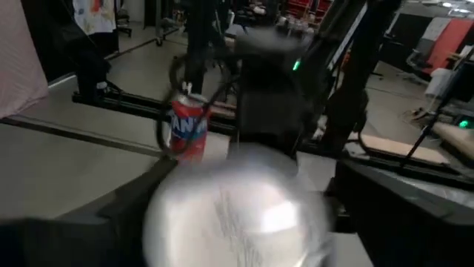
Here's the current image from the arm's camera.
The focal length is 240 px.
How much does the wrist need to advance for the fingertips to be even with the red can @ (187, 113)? Something like 28.1 centimeters.
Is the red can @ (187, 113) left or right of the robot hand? From what I can see, left.
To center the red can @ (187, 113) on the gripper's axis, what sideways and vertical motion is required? Move the gripper 9.2 centimeters left and 5.3 centimeters down.
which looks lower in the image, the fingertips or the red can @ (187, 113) In the image, the fingertips appear lower than the red can @ (187, 113).
